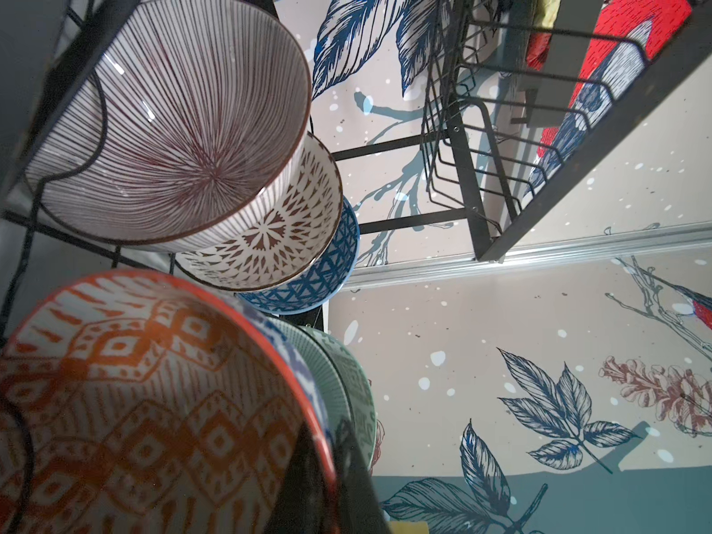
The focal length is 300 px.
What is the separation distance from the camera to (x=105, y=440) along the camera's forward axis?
0.11m

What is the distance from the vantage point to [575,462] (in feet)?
1.75

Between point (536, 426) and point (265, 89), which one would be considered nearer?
point (265, 89)

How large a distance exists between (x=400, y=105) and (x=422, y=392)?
51.8cm

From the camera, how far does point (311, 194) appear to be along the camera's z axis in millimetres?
211

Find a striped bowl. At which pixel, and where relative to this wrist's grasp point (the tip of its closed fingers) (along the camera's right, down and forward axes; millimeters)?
(178, 138), offset (-84, -113, 55)

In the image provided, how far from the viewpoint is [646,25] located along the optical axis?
1.523 feet

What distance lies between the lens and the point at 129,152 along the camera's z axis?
137mm

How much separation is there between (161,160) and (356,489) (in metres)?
0.16

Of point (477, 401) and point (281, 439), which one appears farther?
point (477, 401)

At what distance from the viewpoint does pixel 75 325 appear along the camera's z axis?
91mm

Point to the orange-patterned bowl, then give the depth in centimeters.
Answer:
(141,406), 11.8 centimeters

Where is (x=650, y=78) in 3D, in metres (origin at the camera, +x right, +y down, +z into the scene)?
(0.113, -0.069, 0.127)

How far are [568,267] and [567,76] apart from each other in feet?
1.71

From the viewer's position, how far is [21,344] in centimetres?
8.3

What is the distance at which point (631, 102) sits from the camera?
0.13m

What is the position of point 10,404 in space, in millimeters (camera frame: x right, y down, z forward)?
(-113, 42, 88)

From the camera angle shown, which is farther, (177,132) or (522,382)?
(522,382)

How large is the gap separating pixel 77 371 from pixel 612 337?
0.82 meters
